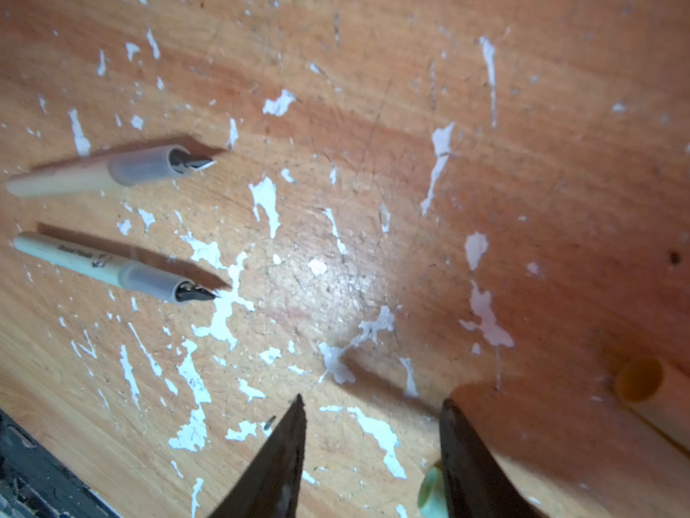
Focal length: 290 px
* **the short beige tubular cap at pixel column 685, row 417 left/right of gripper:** Right
